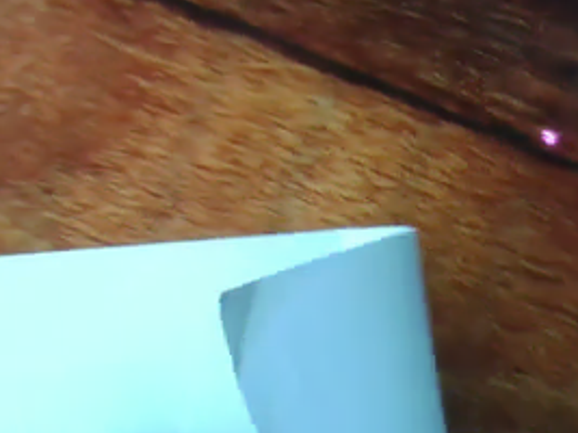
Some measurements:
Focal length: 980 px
> Tell me the distance between the camera and pixel x=518, y=302. Use a full sentence.
The camera sees pixel x=518, y=302 at a depth of 357 mm.
> what depth is pixel x=434, y=70 at
Use a full sentence.
From where the picture was taken, pixel x=434, y=70 is about 354 mm away.
> Report the depth value at pixel x=460, y=85. Use a full sentence.
The z-distance from the camera to pixel x=460, y=85 is 355 mm.
> From this vantage point, how far off is pixel x=14, y=87? Use a full sentence.
From where the picture was taken, pixel x=14, y=87 is about 341 mm away.
> Say the depth of pixel x=189, y=182. Use a full sentence.
Along the camera's viewing axis, pixel x=189, y=182 is 346 mm out.
